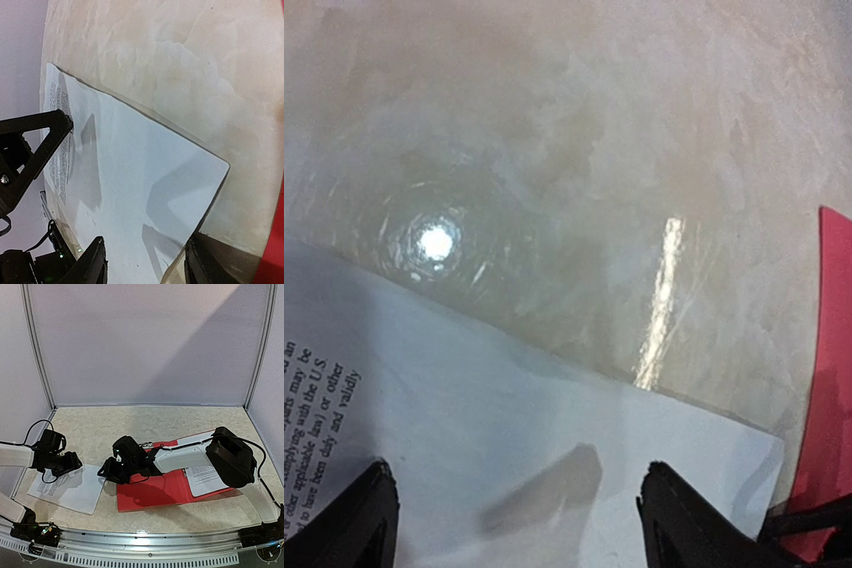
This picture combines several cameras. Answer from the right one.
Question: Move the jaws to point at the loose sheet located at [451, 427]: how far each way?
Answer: left: 0.018 meters / up: 0.009 meters

